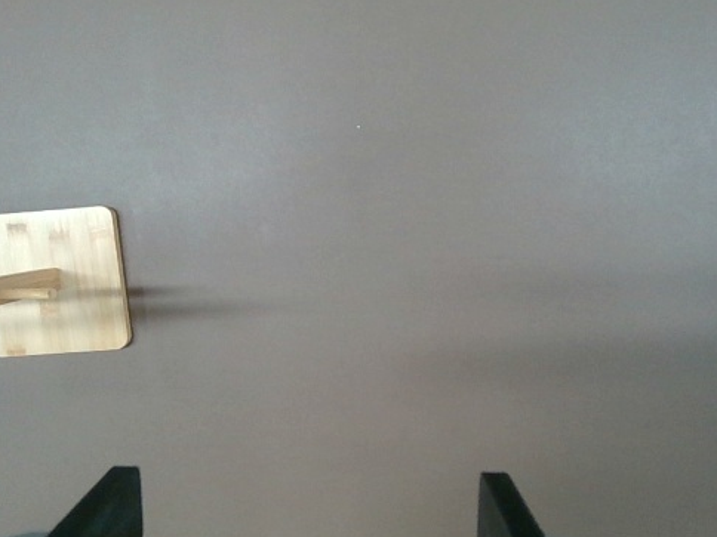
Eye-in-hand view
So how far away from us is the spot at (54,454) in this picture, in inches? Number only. 25.8
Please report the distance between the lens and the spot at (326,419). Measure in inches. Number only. 25.7
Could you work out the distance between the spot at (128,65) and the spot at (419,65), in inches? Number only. 12.3
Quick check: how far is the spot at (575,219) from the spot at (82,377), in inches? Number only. 22.9
